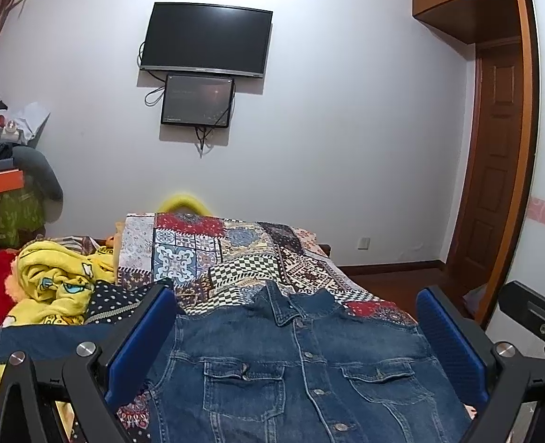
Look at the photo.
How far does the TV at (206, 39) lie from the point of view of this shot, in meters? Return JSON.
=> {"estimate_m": 1.346}
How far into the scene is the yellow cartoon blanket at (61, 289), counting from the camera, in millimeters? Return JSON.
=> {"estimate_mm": 504}
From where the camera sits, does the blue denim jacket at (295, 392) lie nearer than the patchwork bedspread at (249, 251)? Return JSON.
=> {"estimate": true}
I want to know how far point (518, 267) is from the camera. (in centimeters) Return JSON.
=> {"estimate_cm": 96.6}
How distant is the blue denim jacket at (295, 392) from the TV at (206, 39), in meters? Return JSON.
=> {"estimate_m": 1.638}
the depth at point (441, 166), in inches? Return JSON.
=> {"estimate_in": 78.1}
